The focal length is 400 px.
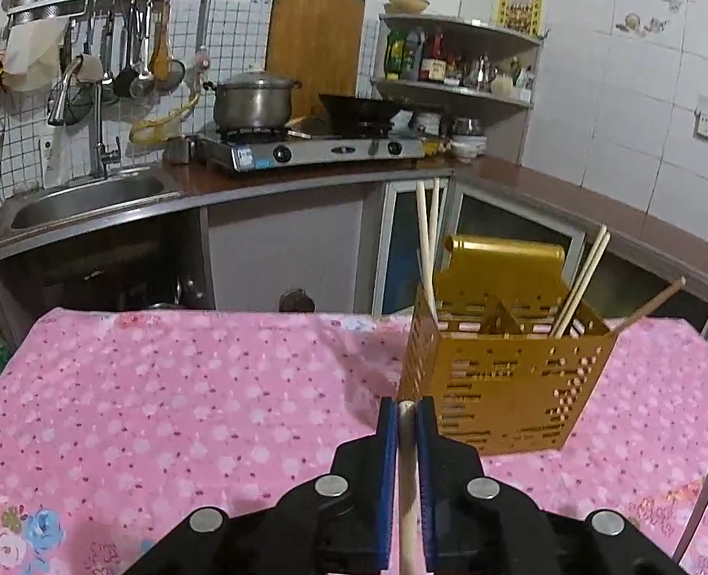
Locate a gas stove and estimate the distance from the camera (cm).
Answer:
(309, 147), 109.8 cm

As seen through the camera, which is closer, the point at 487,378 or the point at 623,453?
the point at 487,378

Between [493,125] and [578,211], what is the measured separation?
0.911 meters

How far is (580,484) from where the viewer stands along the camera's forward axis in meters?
0.277

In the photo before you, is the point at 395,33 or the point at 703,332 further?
the point at 395,33

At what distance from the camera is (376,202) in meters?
1.288

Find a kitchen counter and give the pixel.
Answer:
[537, 183]

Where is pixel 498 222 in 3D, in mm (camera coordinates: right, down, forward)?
(491, -229, 1312)

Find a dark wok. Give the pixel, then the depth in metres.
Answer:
(361, 108), 1.285 metres

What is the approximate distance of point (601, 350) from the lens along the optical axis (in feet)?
0.868

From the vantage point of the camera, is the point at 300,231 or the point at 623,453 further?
the point at 300,231

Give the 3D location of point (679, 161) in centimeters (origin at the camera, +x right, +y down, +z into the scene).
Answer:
(124.5, -52.8, 113.7)

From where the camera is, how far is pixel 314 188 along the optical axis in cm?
116.0

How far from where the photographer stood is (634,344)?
1.570 feet

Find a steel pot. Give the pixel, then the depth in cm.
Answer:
(254, 102), 104.7 cm

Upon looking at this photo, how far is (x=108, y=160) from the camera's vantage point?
1065 mm

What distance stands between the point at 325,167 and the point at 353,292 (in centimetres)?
49.3

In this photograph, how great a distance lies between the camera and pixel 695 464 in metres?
0.277

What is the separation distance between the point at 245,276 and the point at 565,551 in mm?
1136

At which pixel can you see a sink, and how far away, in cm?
[81, 203], 85.4 cm

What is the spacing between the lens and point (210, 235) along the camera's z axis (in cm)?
99.9

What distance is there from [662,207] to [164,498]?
1769 millimetres
